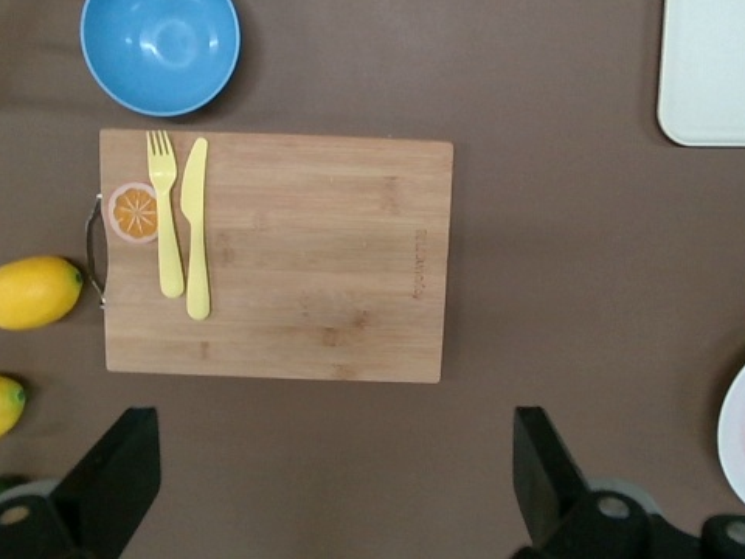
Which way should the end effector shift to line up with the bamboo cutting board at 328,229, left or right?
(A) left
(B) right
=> (A)
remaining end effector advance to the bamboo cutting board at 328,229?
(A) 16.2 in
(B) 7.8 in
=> (A)
